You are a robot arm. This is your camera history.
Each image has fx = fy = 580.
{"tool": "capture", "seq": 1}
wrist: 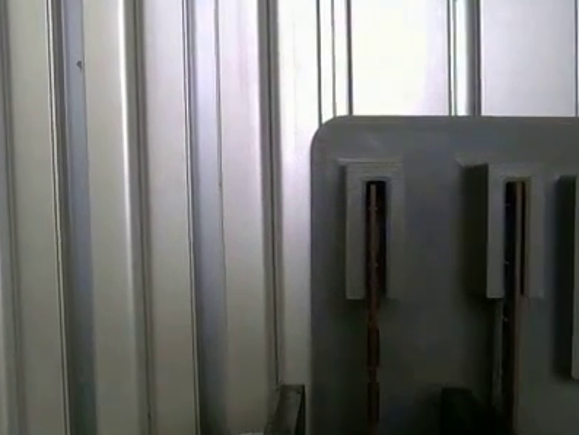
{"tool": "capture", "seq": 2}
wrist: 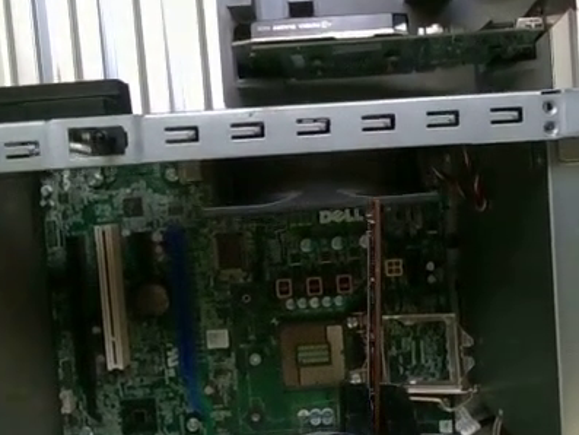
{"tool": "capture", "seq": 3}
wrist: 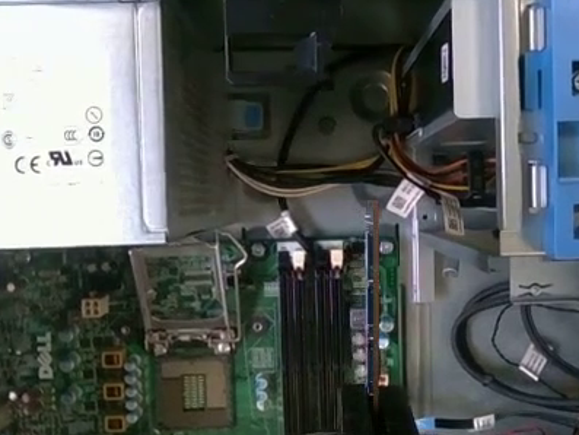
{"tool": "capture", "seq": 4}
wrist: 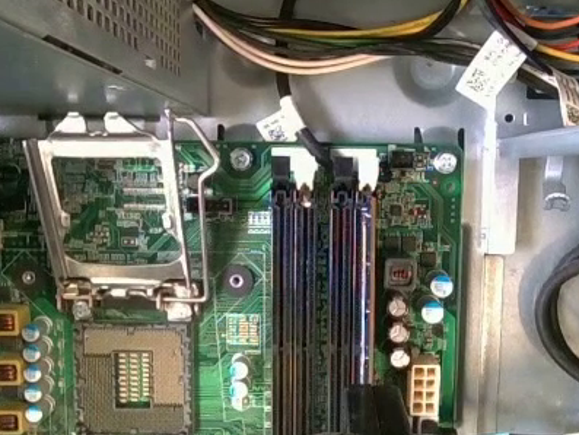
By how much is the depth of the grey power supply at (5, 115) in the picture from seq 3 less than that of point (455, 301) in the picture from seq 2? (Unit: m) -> 0.161 m
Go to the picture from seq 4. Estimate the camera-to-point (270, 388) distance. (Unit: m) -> 0.213 m
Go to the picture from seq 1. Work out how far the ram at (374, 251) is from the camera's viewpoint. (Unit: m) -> 0.146 m
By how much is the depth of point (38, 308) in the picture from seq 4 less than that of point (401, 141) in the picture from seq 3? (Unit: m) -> 0.069 m
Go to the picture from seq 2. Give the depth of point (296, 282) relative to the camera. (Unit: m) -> 0.355 m
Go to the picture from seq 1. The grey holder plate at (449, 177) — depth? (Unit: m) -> 0.163 m
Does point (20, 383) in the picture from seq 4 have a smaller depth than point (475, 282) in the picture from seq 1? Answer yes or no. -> No
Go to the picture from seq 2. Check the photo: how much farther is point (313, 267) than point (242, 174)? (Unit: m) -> 0.137 m
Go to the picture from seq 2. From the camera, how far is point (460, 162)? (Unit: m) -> 0.288 m
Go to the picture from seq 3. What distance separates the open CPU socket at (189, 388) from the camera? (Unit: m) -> 0.332 m
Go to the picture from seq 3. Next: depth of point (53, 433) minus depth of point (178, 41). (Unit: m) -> 0.134 m
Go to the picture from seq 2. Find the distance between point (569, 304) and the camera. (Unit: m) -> 0.210 m
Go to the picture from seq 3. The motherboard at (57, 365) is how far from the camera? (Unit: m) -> 0.336 m
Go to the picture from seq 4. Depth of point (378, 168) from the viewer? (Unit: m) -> 0.187 m
